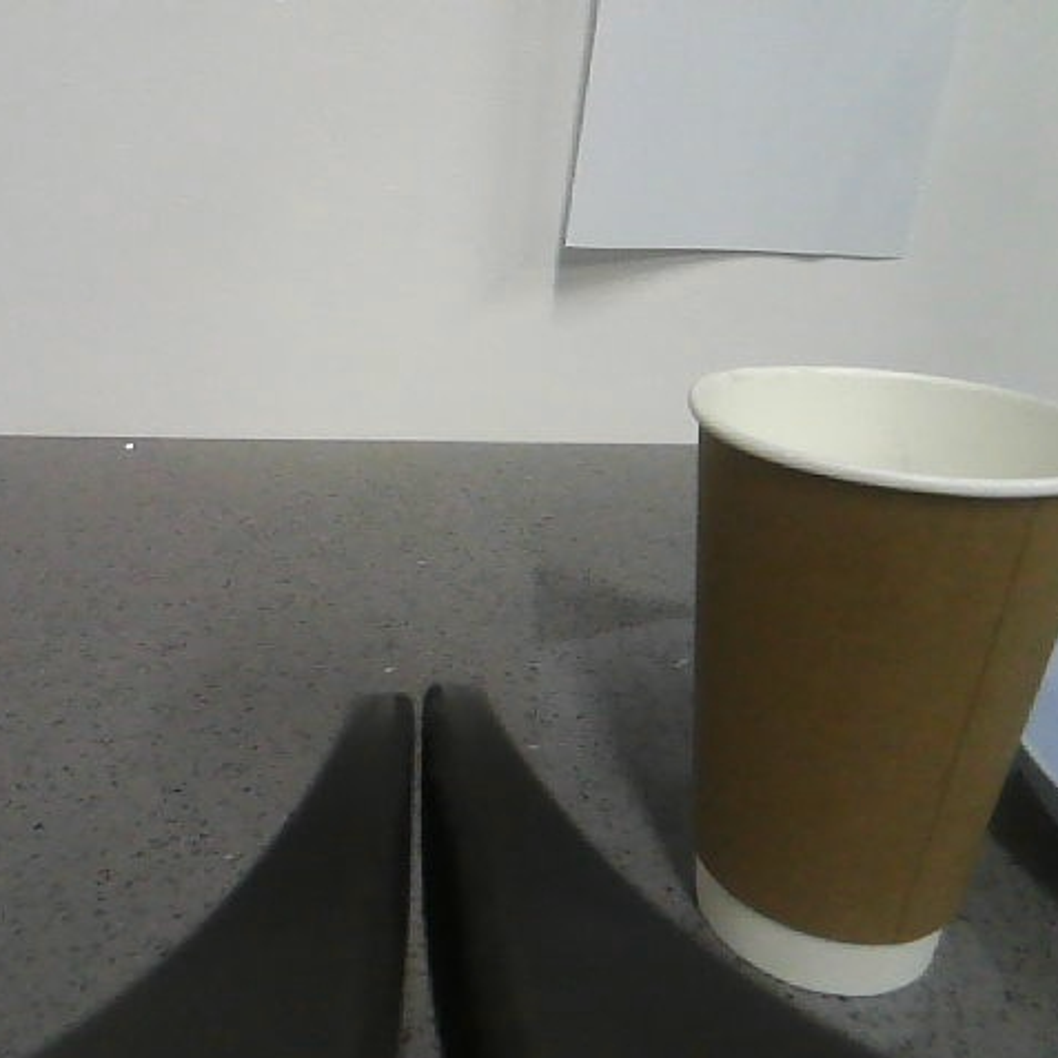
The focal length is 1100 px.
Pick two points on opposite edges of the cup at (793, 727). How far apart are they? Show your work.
Real size: about 14.8 cm
Endpoints: (713, 928), (933, 378)
Size in the image = sqrt((933 - 713)^2 + (928 - 378)^2) = 592 px
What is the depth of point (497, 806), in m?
0.091
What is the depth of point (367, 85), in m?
0.580
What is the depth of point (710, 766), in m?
0.266
